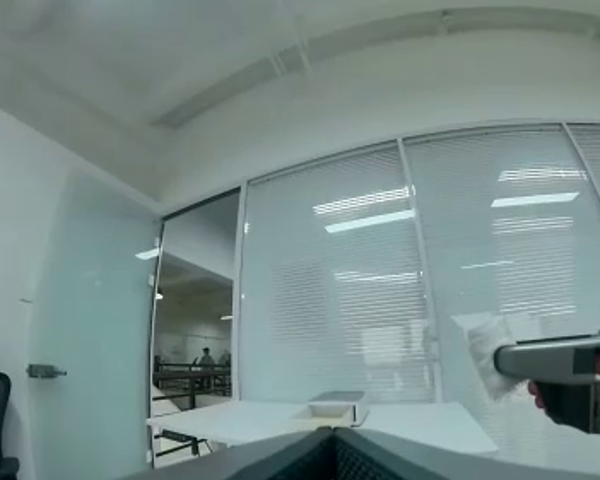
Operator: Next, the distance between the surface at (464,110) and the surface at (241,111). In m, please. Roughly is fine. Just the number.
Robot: 1.7
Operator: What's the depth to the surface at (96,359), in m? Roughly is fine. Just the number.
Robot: 1.3
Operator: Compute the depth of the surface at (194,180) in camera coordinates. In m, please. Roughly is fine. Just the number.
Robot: 2.1
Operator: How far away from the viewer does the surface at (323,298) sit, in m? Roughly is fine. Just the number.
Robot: 1.3
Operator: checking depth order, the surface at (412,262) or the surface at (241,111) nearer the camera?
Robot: surface at (412,262)
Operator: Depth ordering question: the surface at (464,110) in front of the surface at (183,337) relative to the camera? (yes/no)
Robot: Yes.
